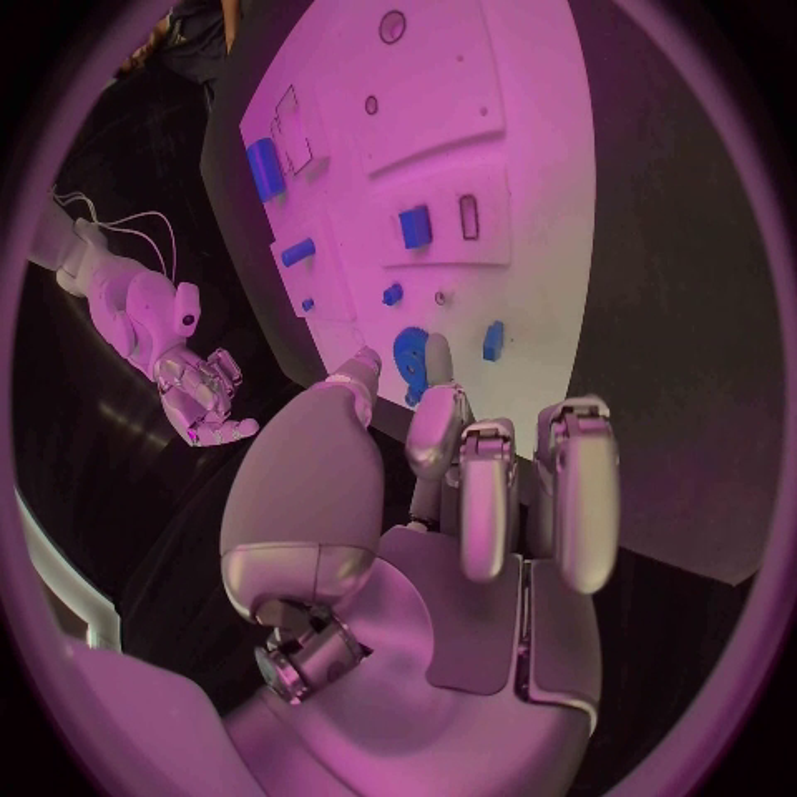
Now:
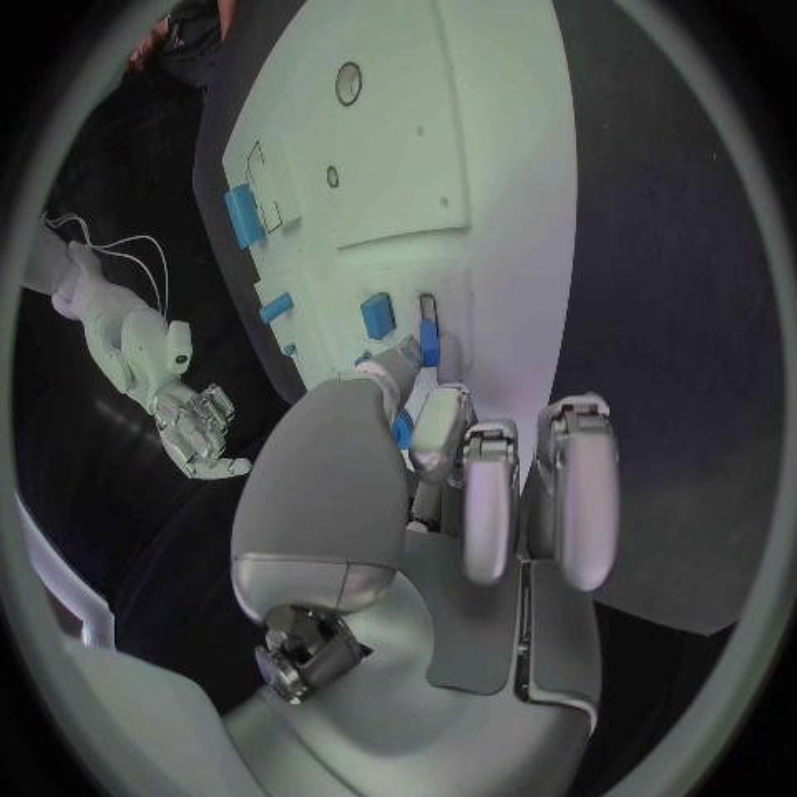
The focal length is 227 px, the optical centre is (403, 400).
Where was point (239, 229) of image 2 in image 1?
[261, 182]
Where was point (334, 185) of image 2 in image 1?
[373, 112]
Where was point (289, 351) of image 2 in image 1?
[305, 307]
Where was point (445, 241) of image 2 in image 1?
[484, 147]
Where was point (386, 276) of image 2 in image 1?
[424, 188]
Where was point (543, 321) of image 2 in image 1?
[577, 212]
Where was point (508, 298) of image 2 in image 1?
[544, 192]
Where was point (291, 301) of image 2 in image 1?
[313, 246]
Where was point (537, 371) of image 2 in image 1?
[575, 264]
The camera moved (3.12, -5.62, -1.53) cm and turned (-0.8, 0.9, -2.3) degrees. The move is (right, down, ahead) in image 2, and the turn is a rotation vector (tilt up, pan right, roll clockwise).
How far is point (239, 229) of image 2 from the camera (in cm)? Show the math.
Same point in image 1: (261, 182)
Lens distortion: too large to triangulate
Estimated depth ~ 18.7 cm
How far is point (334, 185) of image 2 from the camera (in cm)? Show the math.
Same point in image 1: (373, 112)
Lens distortion: too large to triangulate
Estimated depth ~ 13.3 cm
